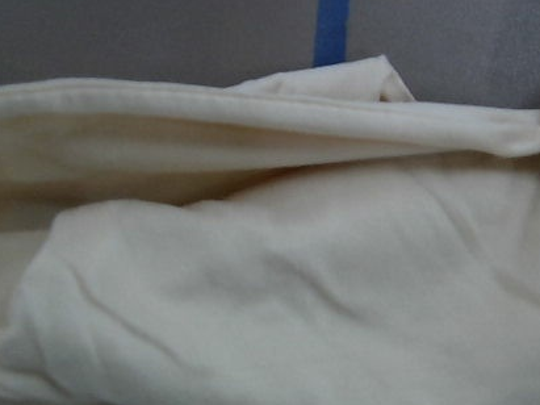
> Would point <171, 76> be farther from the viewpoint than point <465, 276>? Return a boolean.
True
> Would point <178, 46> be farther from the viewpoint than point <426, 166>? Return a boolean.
True
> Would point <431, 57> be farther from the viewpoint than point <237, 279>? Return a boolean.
True
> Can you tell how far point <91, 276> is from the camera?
14.0 cm.
